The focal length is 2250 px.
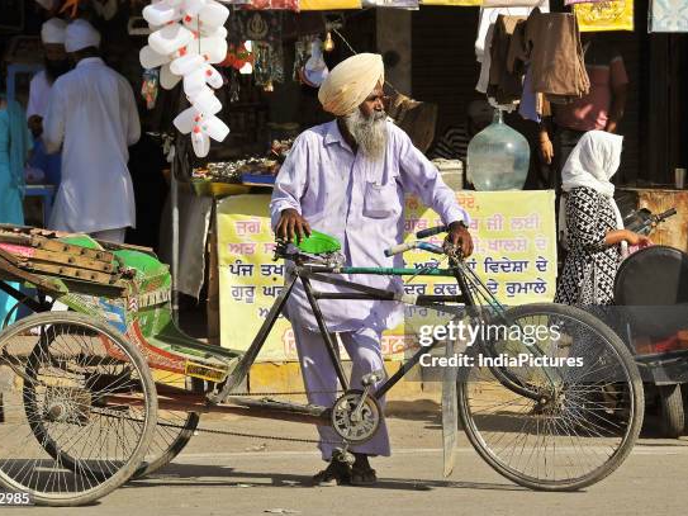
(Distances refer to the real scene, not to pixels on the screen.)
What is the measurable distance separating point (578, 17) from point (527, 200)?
3.91 ft

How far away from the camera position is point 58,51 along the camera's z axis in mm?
14374

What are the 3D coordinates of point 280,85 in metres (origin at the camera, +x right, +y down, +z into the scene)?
(-0.45, -1.23, 16.06)

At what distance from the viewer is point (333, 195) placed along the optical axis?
965 cm

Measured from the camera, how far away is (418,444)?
1163cm

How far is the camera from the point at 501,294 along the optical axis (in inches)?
524

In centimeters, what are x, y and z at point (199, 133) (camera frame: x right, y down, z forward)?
(-79, -68, 1228)

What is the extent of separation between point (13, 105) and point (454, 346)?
4852mm

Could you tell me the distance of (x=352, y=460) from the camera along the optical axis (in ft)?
31.3

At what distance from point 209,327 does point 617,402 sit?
4.05 meters

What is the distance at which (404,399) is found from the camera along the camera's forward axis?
1328cm

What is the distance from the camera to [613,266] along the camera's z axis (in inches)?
485

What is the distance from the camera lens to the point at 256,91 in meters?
15.9

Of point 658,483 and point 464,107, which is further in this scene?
point 464,107

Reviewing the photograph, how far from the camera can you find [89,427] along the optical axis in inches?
369

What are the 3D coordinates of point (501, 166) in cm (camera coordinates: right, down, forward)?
(96, -56, 1373)

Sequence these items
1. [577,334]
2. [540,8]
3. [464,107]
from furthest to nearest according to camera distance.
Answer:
1. [464,107]
2. [540,8]
3. [577,334]

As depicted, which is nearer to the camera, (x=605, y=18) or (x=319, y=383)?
(x=319, y=383)

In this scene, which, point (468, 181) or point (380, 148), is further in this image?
point (468, 181)

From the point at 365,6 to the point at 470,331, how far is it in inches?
162

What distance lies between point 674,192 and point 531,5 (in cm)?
151

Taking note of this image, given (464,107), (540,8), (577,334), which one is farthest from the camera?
(464,107)

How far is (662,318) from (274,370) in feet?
7.85
